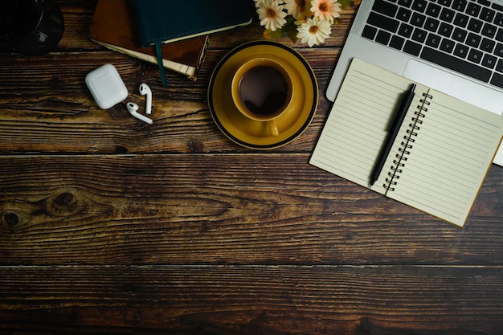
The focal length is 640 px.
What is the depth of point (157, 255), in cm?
85.7
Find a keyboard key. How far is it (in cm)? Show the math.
Pixel: (455, 64)
Edges: (422, 51), (490, 77)
Span in pixels = sqrt((490 - 422)**2 + (77 - 51)**2) = 73 px
Actual span ~ 9.3 cm
Distance from the camera = focal length * actual span / span in pixels = 640 * 9.3 / 73 = 81.5 cm
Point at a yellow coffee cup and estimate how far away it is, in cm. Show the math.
Pixel: (262, 91)
Edges: (253, 59), (275, 135)
Span in pixels = sqrt((275 - 253)**2 + (135 - 59)**2) = 79 px
Actual span ~ 10.1 cm
Distance from the camera = focal length * actual span / span in pixels = 640 * 10.1 / 79 = 81.8 cm
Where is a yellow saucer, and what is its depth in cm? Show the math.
Pixel: (255, 128)
Edges: (210, 111), (316, 83)
Span in pixels = sqrt((316 - 210)**2 + (111 - 83)**2) = 110 px
Actual span ~ 14.2 cm
Distance from the camera = focal length * actual span / span in pixels = 640 * 14.2 / 110 = 82.6 cm
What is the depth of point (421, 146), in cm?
83.1
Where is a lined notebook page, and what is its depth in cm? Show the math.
Pixel: (360, 123)
Edges: (339, 174), (381, 70)
Span in pixels = sqrt((381 - 339)**2 + (174 - 70)**2) = 112 px
Actual span ~ 14.6 cm
Distance from the camera = focal length * actual span / span in pixels = 640 * 14.6 / 112 = 83.4 cm
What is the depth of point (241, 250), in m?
0.855
